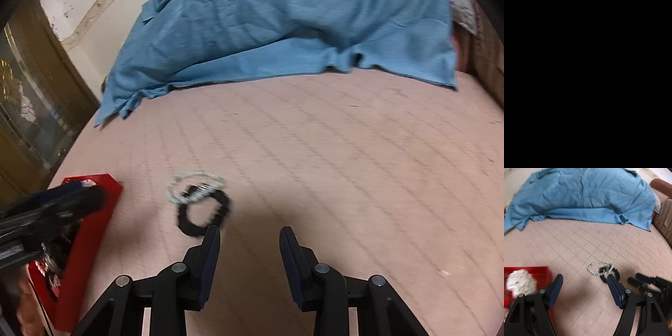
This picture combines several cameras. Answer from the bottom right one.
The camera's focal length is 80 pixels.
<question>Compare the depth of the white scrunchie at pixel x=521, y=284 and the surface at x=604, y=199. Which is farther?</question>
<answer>The surface at x=604, y=199</answer>
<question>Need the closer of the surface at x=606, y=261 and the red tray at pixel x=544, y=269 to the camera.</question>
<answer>The red tray at pixel x=544, y=269</answer>
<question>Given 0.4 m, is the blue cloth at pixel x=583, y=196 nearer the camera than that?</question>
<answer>Yes</answer>
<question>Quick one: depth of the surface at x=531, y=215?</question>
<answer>Approximately 0.313 m</answer>
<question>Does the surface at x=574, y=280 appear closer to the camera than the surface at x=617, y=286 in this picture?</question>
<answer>No</answer>
